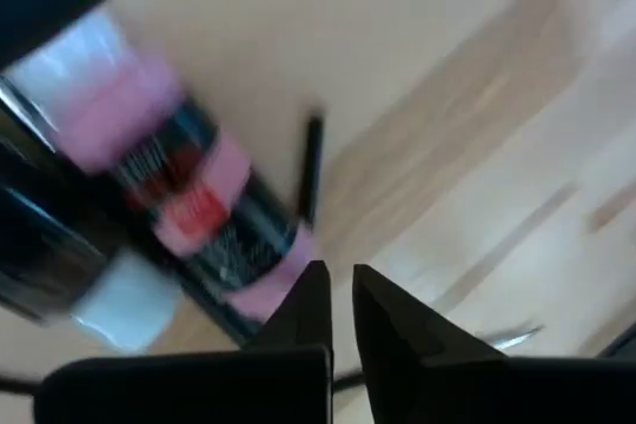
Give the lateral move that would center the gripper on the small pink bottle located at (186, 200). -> 41 millimeters to the left or so.
